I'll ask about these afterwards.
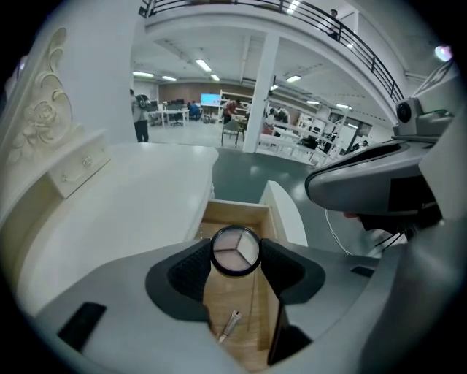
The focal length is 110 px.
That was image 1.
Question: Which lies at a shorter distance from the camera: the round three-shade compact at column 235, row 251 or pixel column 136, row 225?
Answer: the round three-shade compact at column 235, row 251

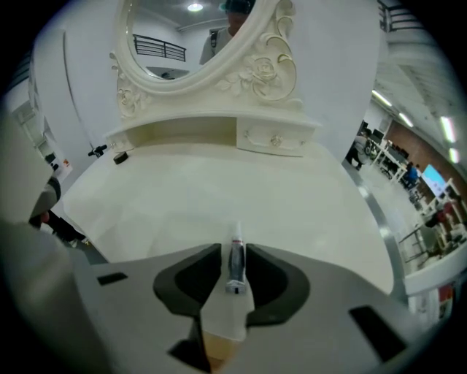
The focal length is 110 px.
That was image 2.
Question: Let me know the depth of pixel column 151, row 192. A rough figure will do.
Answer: ~7 in

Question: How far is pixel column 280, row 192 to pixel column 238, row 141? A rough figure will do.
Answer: ~6 in

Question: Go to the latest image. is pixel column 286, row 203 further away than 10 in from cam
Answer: no

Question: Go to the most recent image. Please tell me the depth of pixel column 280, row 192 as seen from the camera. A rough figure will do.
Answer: ~7 in

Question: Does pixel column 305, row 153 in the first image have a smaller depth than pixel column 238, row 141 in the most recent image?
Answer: no

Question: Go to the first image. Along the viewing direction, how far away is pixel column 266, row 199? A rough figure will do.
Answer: ~12 in

